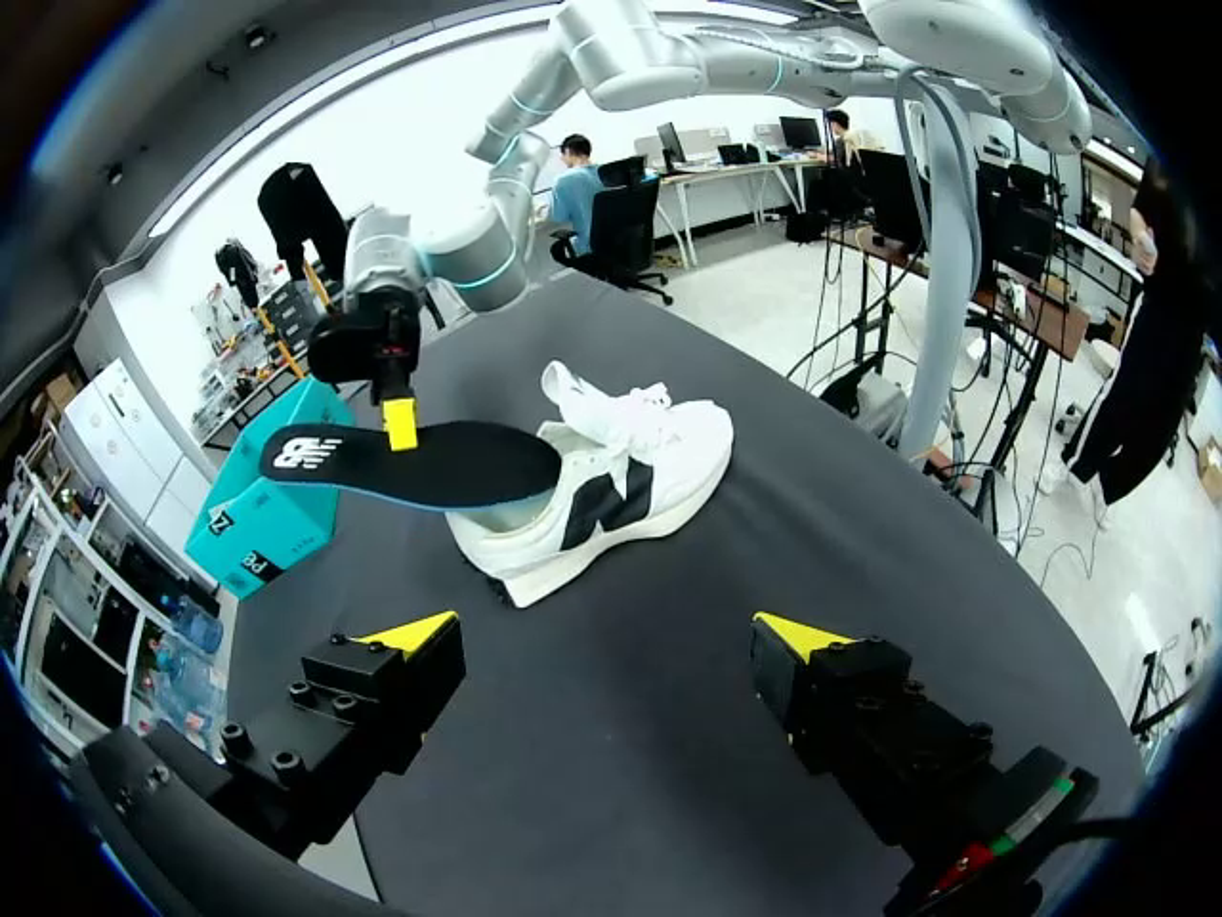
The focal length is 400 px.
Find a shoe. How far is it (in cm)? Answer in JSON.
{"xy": [642, 457], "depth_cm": 35.6}
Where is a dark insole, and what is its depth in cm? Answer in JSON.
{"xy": [464, 467], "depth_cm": 29.9}
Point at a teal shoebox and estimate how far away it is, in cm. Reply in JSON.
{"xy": [277, 533], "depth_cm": 46.7}
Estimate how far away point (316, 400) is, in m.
0.64
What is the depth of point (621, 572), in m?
0.36
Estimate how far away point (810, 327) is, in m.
1.94
